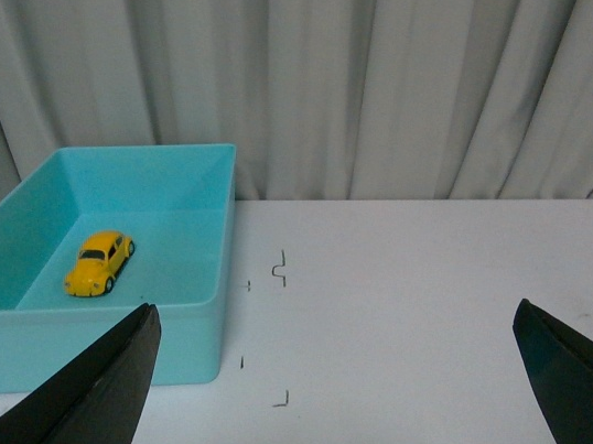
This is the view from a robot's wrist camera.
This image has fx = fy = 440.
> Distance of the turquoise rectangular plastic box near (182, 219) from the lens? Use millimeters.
612 mm
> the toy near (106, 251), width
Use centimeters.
4.7 cm
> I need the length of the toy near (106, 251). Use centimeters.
7.8 cm
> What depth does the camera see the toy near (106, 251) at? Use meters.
0.472 m
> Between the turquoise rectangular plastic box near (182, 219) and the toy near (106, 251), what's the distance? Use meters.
0.152 m
